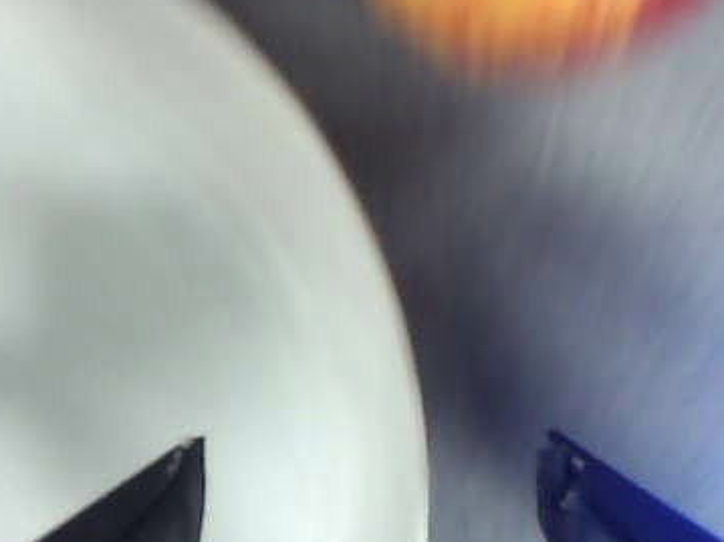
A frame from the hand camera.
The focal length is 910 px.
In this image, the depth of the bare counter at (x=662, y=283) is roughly 0.163 m.
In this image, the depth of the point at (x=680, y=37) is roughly 0.160 m.
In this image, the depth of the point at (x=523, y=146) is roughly 0.165 m.
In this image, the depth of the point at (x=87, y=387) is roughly 0.181 m.
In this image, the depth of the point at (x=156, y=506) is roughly 0.105 m.
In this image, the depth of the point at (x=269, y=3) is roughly 0.169 m.
